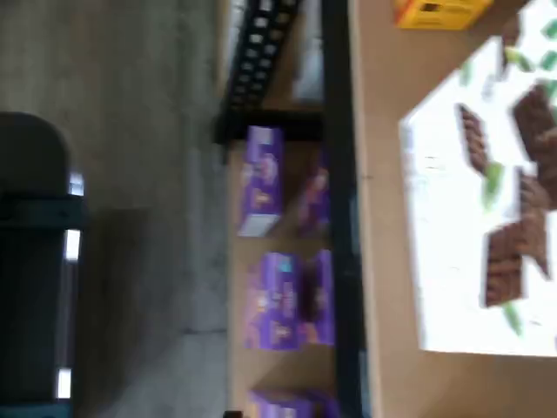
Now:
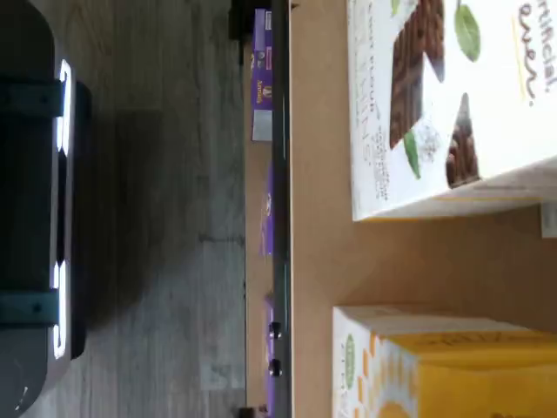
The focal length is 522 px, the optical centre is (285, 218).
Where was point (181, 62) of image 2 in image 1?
[166, 163]
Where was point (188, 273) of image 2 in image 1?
[171, 368]
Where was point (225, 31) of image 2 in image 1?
[209, 136]
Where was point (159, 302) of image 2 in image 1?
[141, 399]
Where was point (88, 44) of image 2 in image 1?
[76, 145]
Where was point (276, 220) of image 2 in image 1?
[340, 342]
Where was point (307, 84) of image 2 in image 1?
[380, 237]
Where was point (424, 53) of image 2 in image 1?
[525, 256]
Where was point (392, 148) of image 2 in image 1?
[486, 307]
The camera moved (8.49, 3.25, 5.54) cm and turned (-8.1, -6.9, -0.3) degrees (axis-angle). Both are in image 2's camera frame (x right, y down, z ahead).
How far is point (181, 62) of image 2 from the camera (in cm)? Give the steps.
Match in image 1: (166, 163)
Lens distortion: small
Without the rotation = (166, 163) rotated by (8.1, 6.9, 0.3) degrees = (229, 88)
Parallax in x = 229 - 181 = 48 px
Pixels from centre = 229 - 285 = -56 px
Depth = (focal length · move right - pixels from centre · move ahead) / parallax = (522 · 8.49 - (-56) · 5.54) / 48 = (4431.78 - (-310.24)) / 48 = 4742.02 / 48 = 98.8 cm
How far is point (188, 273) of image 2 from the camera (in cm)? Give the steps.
Match in image 1: (171, 368)
Lens distortion: small
Without the rotation = (171, 368) rotated by (8.1, 6.9, 0.3) degrees = (237, 288)
Parallax in x = 237 - 188 = 49 px
Pixels from centre = 237 - 285 = -48 px
Depth = (focal length · move right - pixels from centre · move ahead) / parallax = (522 · 8.49 - (-48) · 5.54) / 49 = (4431.78 - (-265.92)) / 49 = 4697.7 / 49 = 95.9 cm
